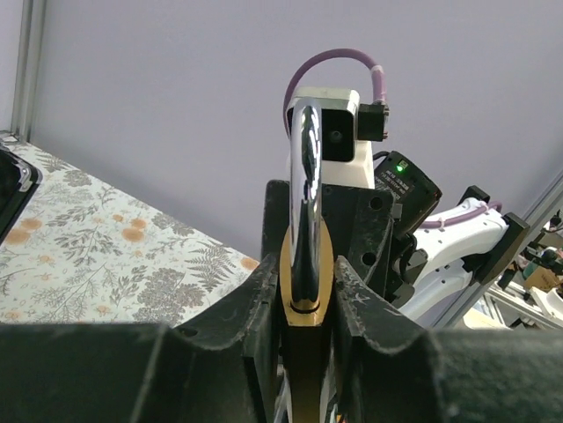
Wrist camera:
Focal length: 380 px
farther from camera: the point at column 310, row 259 or the point at column 127, row 206?
Answer: The point at column 127, row 206.
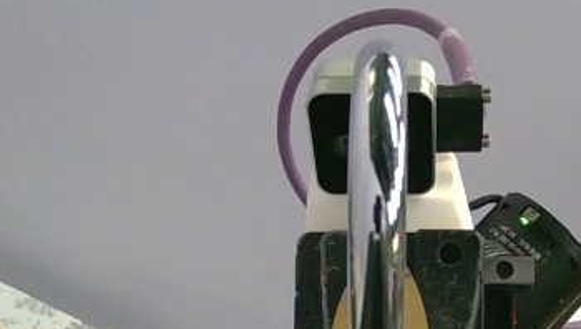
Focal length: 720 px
farther from camera: the point at column 367, row 178 or the point at column 201, row 17?
Answer: The point at column 201, row 17.
